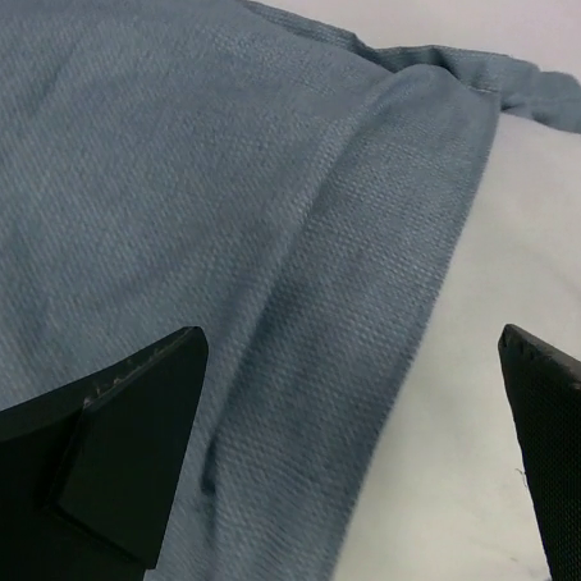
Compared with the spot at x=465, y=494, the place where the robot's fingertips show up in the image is higher.
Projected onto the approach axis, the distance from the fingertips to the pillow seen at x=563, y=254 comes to 78 mm.
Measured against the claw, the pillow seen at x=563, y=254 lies right.
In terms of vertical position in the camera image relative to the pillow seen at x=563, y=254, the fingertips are further down.
